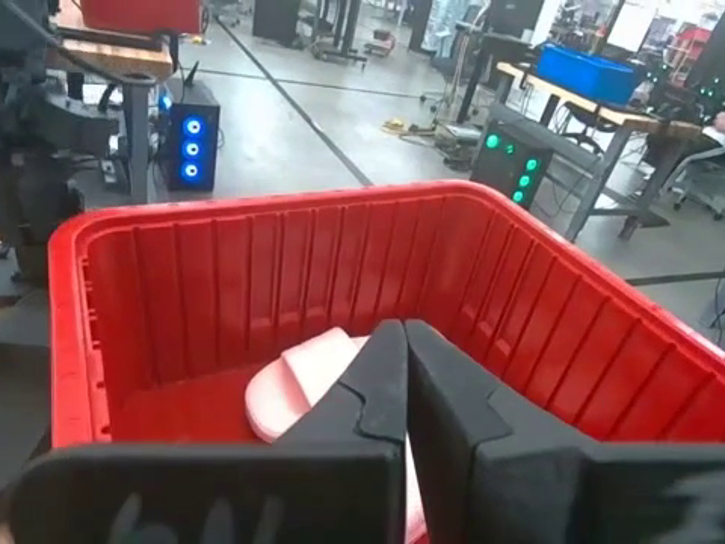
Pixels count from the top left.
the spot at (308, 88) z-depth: 519.1 cm.
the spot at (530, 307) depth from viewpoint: 52.2 cm.
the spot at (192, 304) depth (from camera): 47.6 cm.
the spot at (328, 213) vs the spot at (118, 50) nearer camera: The spot at (328, 213).
